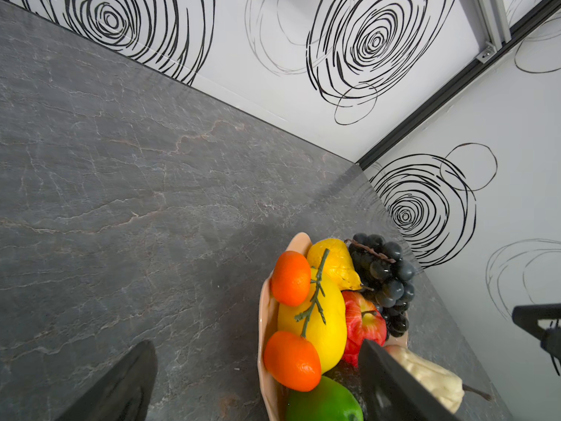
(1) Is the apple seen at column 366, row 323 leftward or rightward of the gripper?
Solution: Right.
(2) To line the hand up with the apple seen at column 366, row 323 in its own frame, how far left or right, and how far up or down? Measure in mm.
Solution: 109 millimetres right / 118 millimetres down.
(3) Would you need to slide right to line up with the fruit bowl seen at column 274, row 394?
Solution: Yes.
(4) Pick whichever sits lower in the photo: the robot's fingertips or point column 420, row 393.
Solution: Point column 420, row 393.
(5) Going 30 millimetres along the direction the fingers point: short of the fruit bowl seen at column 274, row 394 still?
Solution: Yes.
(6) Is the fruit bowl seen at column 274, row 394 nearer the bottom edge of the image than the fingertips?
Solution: Yes.
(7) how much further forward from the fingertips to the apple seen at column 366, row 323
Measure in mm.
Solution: About 110 millimetres.
